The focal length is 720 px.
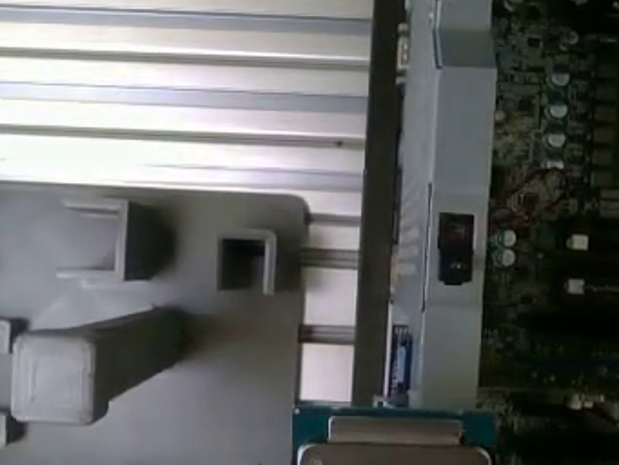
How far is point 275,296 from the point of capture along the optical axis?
367 mm

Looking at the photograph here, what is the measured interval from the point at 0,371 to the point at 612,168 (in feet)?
1.064

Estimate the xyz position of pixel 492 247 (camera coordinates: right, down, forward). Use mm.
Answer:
(89, 8, 345)

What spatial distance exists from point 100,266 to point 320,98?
0.141 m

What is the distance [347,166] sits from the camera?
37.3 centimetres

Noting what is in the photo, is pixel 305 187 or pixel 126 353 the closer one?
pixel 126 353

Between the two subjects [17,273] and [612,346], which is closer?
[612,346]

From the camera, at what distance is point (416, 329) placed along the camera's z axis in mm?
213

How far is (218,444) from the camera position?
1.201 ft

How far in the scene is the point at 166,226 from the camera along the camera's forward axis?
372 mm

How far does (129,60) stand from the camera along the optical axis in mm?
382

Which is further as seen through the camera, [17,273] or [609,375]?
[17,273]

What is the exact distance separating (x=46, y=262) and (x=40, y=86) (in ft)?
0.302

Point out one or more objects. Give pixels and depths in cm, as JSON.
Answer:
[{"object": "grey plastic fixture tray", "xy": [82, 360], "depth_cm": 23.0}]

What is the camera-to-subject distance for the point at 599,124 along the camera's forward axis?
1.122 feet

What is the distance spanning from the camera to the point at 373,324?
1.158 feet

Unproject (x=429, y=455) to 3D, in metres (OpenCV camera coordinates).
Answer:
(0.026, 0.049, 0.153)

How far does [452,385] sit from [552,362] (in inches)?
6.63
